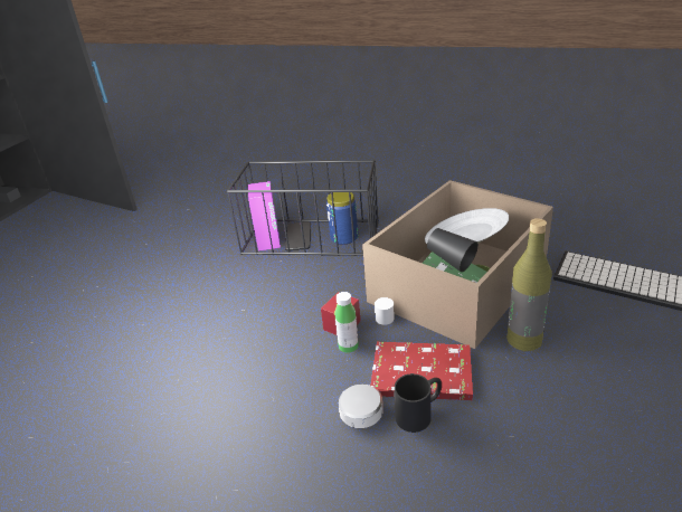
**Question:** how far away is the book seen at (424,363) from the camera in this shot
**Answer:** 113.8 centimeters

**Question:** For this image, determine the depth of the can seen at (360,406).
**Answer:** 103.9 centimeters

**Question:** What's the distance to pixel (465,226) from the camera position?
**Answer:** 141.4 centimeters

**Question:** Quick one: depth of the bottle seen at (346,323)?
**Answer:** 116.7 centimeters

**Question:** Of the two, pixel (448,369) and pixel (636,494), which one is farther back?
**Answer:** Pixel (448,369)

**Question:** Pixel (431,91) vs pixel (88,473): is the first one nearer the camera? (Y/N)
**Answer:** N

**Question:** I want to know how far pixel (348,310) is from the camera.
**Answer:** 115.7 centimeters

